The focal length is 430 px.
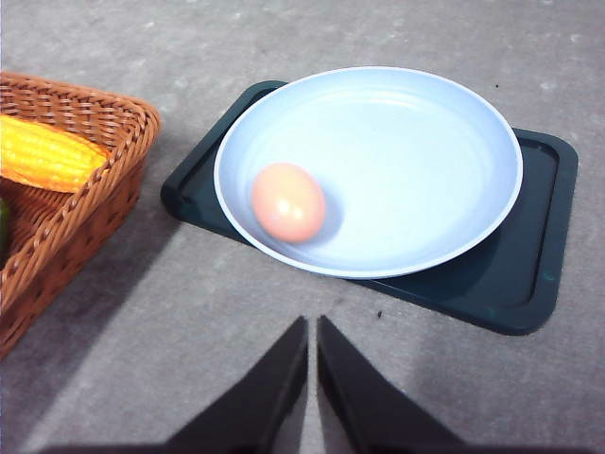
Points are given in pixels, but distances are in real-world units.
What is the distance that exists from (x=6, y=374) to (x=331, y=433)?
9.36 inches

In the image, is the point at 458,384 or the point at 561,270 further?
the point at 561,270

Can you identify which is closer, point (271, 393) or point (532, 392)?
point (271, 393)

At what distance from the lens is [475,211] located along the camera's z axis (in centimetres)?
26.5

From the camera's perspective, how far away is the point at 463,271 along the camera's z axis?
0.828 ft

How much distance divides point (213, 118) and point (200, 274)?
6.25 inches

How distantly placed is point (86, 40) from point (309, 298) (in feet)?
1.36

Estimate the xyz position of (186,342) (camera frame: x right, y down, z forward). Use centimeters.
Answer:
(-7.1, 6.7, 24.5)

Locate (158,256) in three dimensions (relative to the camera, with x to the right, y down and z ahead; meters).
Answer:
(-0.101, 0.020, 0.285)

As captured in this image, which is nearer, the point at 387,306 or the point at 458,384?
the point at 458,384

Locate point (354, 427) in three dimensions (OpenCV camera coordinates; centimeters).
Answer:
(0.7, 3.3, 7.0)

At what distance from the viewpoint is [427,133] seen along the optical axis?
0.32m

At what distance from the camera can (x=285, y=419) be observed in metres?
0.07

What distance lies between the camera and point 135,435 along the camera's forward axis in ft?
0.71

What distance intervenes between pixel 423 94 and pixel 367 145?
60 millimetres

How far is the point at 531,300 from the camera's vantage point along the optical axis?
0.23 metres

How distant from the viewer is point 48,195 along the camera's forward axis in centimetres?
31.5

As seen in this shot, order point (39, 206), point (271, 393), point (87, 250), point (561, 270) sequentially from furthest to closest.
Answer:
point (39, 206), point (87, 250), point (561, 270), point (271, 393)

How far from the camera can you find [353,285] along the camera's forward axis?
25.9 centimetres

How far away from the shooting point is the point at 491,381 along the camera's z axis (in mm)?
218

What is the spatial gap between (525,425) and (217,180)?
21.7 cm

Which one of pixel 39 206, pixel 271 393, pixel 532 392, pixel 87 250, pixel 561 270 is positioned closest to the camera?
pixel 271 393

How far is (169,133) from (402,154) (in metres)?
0.20
